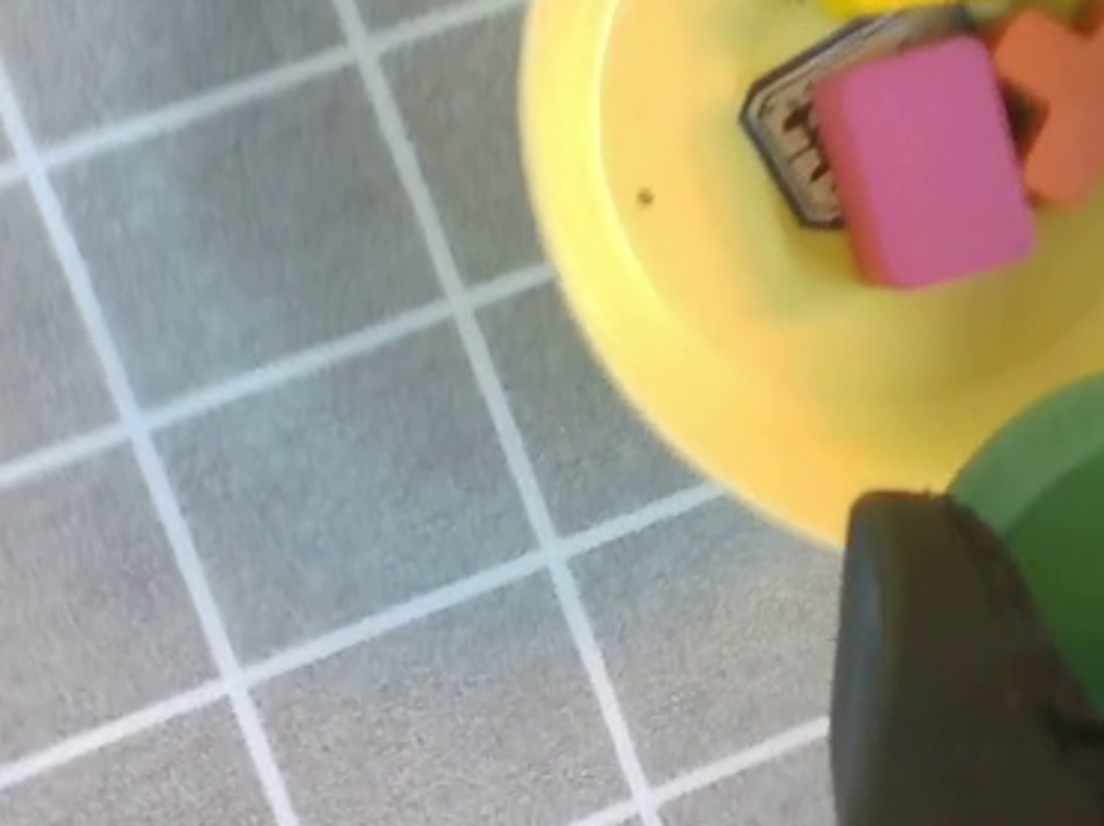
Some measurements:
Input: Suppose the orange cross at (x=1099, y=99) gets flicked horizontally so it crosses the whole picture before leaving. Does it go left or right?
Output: left
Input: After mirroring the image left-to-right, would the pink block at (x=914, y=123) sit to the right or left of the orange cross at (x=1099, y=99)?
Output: right
